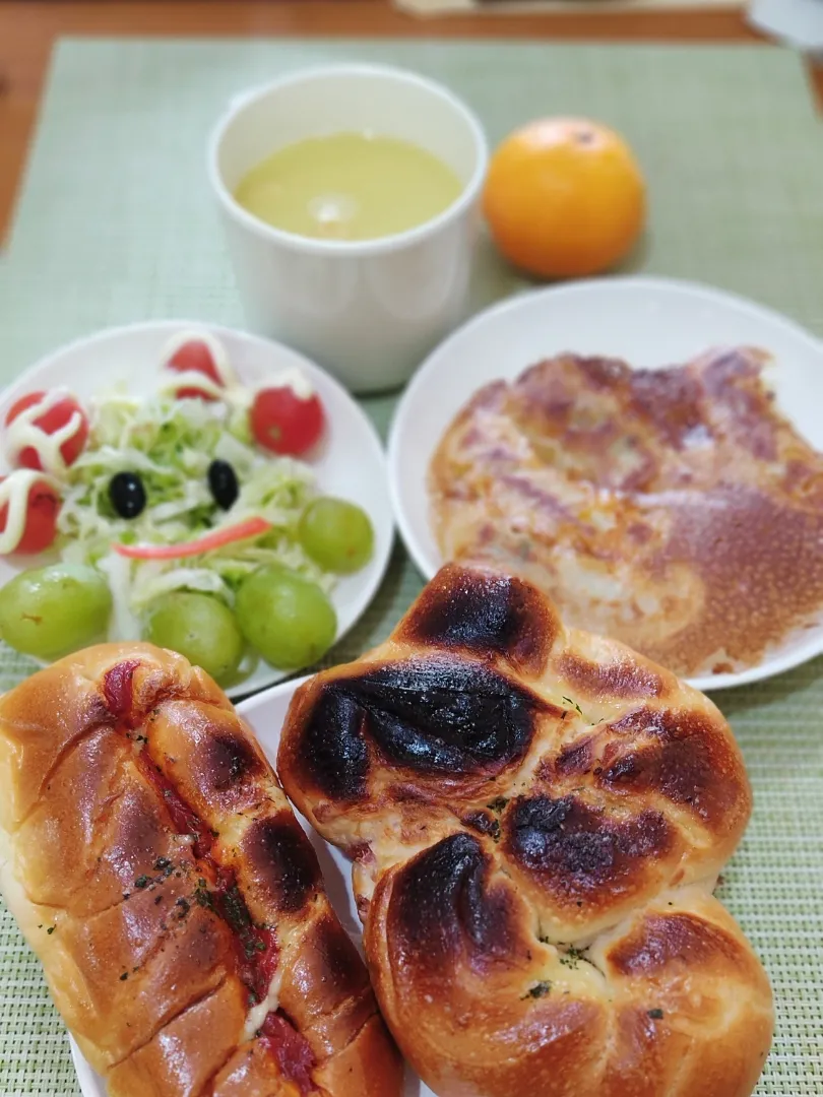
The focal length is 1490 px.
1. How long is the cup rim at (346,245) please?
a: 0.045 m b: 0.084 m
b
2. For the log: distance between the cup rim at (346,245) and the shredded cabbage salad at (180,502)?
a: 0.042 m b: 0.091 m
b
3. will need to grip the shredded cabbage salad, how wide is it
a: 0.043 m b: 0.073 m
b
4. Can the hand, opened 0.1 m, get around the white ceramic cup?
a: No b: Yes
b
